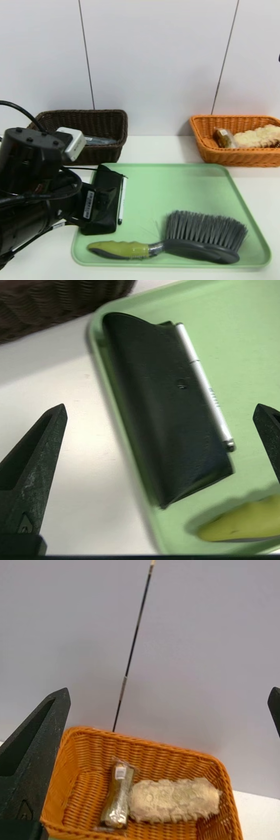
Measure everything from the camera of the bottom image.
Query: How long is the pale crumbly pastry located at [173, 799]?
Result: In real life, the pale crumbly pastry located at [173, 799] is about 14 centimeters long.
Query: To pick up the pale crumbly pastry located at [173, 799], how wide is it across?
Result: To grasp the pale crumbly pastry located at [173, 799], the gripper must open about 7 centimeters.
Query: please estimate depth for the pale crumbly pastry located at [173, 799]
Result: The distance between the lens and the pale crumbly pastry located at [173, 799] is 42 centimeters.
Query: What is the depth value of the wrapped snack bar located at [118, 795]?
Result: Relative to the camera, the wrapped snack bar located at [118, 795] sits at a depth of 42 centimeters.
